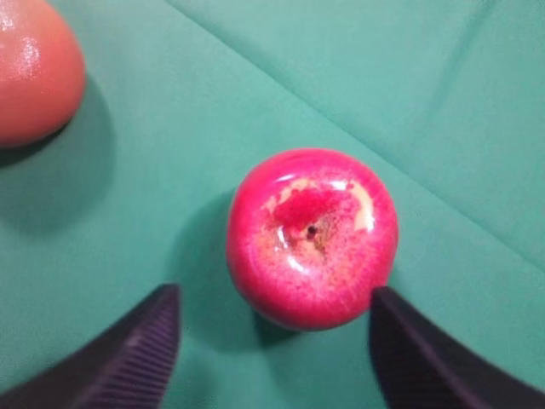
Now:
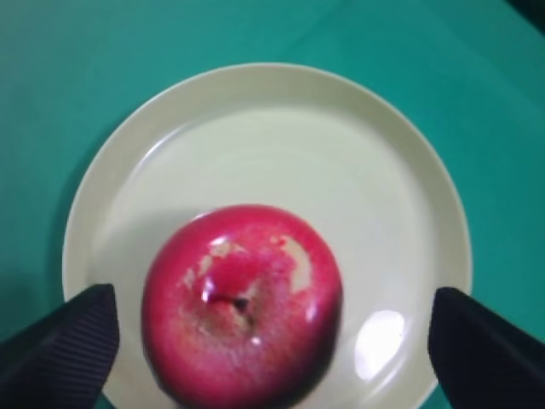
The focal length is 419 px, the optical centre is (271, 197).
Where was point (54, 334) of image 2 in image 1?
on the gripper
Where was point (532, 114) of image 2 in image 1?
out of view
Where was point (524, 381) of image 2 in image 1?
on the gripper
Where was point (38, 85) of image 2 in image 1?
out of view
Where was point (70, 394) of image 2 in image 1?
on the gripper
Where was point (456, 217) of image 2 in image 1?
out of view
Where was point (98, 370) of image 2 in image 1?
on the gripper
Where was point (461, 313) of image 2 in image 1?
on the gripper
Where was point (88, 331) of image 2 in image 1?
on the gripper
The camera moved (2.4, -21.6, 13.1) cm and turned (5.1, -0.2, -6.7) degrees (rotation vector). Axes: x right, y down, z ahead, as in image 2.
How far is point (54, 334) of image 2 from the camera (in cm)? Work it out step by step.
Same point in image 1: it moves with the camera, so can't triangulate
Depth ≈ 8.9 cm
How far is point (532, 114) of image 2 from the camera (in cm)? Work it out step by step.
Same point in image 1: out of view, so can't triangulate
Depth ≈ 20.2 cm
